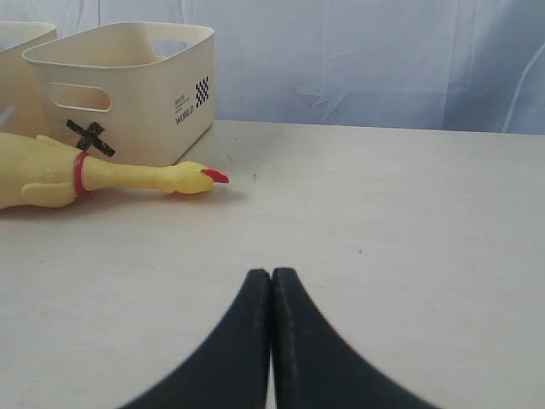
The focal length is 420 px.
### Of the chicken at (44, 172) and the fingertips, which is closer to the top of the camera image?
The chicken at (44, 172) is nearer the top of the camera image than the fingertips.

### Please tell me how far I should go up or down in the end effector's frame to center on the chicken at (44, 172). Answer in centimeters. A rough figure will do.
It's 7 cm down.

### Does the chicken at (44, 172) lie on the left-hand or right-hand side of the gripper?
Left, as far as I can tell.

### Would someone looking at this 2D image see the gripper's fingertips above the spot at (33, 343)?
Yes.

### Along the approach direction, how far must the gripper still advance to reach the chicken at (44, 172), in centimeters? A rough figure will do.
The chicken at (44, 172) is 33 cm ahead.

